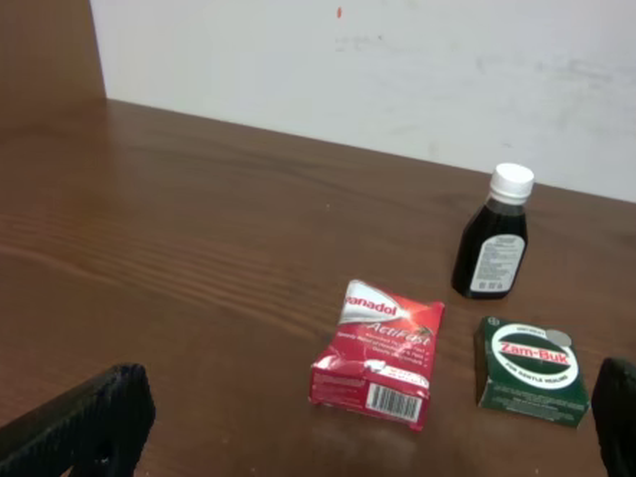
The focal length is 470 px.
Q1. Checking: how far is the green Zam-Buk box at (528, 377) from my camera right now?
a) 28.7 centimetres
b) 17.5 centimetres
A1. a

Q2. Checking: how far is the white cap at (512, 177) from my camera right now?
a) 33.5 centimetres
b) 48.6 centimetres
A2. a

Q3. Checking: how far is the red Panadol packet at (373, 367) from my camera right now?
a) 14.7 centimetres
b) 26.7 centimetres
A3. b

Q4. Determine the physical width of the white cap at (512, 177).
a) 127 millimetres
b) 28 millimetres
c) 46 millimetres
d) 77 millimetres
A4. b

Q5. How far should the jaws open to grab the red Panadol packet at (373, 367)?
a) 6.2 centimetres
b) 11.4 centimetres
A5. a

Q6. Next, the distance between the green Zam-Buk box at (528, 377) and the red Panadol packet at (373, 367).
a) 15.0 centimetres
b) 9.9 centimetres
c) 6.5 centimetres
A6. b

